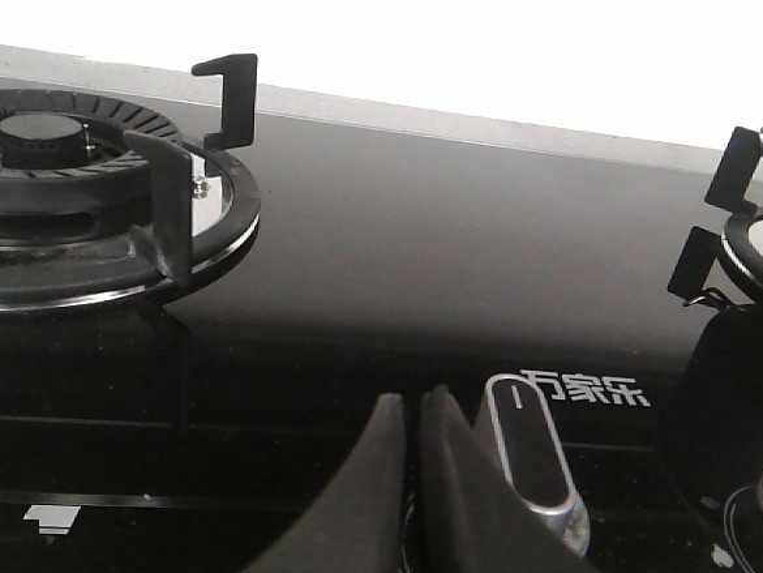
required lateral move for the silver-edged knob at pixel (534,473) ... right
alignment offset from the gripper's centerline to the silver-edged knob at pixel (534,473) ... 2.7 cm to the right, 2.6 cm down
